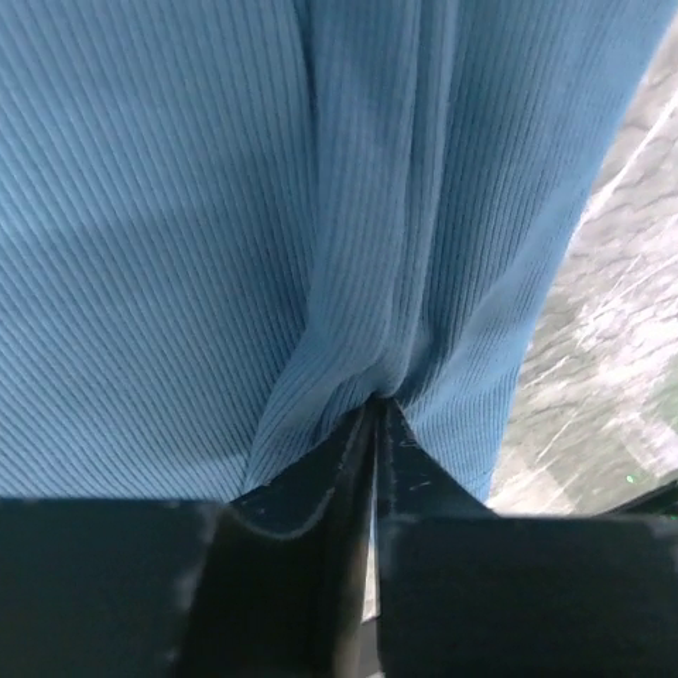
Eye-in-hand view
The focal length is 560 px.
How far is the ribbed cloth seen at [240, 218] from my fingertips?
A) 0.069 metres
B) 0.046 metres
A) 0.069 metres
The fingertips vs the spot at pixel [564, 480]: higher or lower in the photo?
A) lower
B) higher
B) higher
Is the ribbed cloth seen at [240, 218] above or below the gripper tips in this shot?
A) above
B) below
A) above
